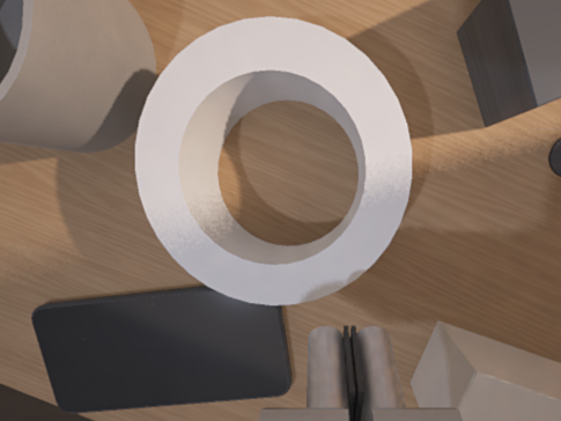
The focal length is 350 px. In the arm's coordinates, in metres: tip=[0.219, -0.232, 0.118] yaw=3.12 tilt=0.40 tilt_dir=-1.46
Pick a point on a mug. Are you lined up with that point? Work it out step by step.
Mug: pixel (56, 67)
Going straight down, the gripper lands at: (343, 284)
Offset right in the image: about -0.103 m
Offset up in the image: about 0.095 m
Image right, in the arm's axes = (cos(yaw), sin(yaw)) = (cos(3.12), sin(3.12)) = (-1.000, 0.022)
Image up, in the arm's axes = (-sin(yaw), cos(yaw)) = (-0.022, -1.000)
Move = offset right * image right + offset up * image up = -0.103 * (-1.000, 0.022) + 0.095 * (-0.022, -1.000) = (0.101, -0.097) m
New position = tip + move = (0.219, -0.232) + (0.101, -0.097) = (0.320, -0.329) m
Distance to move = sqrt(0.101^2 + (-0.097)^2) = 0.140 m
Lined up (within 0.02 m)? 0.140 >= 0.02, so no
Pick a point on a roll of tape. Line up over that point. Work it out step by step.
Roll of tape: pixel (200, 131)
Going straight down, the gripper lands at: (343, 284)
Offset right in the image: about -0.065 m
Offset up in the image: about 0.078 m
Image right, in the arm's axes = (cos(yaw), sin(yaw)) = (cos(3.12), sin(3.12)) = (-1.000, 0.022)
Image up, in the arm's axes = (-sin(yaw), cos(yaw)) = (-0.022, -1.000)
Move = offset right * image right + offset up * image up = -0.065 * (-1.000, 0.022) + 0.078 * (-0.022, -1.000) = (0.063, -0.079) m
New position = tip + move = (0.219, -0.232) + (0.063, -0.079) = (0.282, -0.311) m
Distance to move = sqrt(0.063^2 + (-0.079)^2) = 0.101 m
Lined up before the move (within 0.02 m)? 0.101 >= 0.02, so no
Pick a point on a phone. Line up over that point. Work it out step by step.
Phone: pixel (161, 349)
Going straight down, the gripper lands at: (343, 284)
Offset right in the image: about -0.105 m
Offset up in the image: about -0.038 m
Image right, in the arm's axes = (cos(yaw), sin(yaw)) = (cos(3.12), sin(3.12)) = (-1.000, 0.022)
Image up, in the arm's axes = (-sin(yaw), cos(yaw)) = (-0.022, -1.000)
Move = offset right * image right + offset up * image up = -0.105 * (-1.000, 0.022) + (-0.038) * (-0.022, -1.000) = (0.106, 0.036) m
New position = tip + move = (0.219, -0.232) + (0.106, 0.036) = (0.325, -0.196) m
Distance to move = sqrt(0.106^2 + 0.036^2) = 0.112 m
Lined up before the move (within 0.02 m)? 0.112 >= 0.02, so no
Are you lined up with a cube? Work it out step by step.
Cube: pixel (555, 41)
Going straight down, the gripper lands at: (343, 284)
Offset right in the image: about 0.074 m
Offset up in the image: about 0.107 m
Image right, in the arm's axes = (cos(yaw), sin(yaw)) = (cos(3.12), sin(3.12)) = (-1.000, 0.022)
Image up, in the arm's axes = (-sin(yaw), cos(yaw)) = (-0.022, -1.000)
Move = offset right * image right + offset up * image up = 0.074 * (-1.000, 0.022) + 0.107 * (-0.022, -1.000) = (-0.076, -0.105) m
New position = tip + move = (0.219, -0.232) + (-0.076, -0.105) = (0.143, -0.337) m
Distance to move = sqrt((-0.076)^2 + (-0.105)^2) = 0.130 m
Lined up (within 0.02 m)? 0.130 >= 0.02, so no
